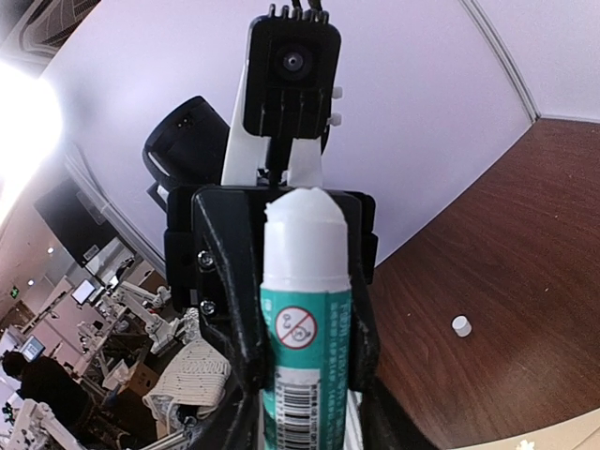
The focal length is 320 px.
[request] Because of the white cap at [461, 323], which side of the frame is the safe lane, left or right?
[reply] Left.
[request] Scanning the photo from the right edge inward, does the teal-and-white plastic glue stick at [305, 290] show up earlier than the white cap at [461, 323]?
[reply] No.
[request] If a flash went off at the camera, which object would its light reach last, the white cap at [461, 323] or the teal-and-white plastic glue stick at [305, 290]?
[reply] The white cap.
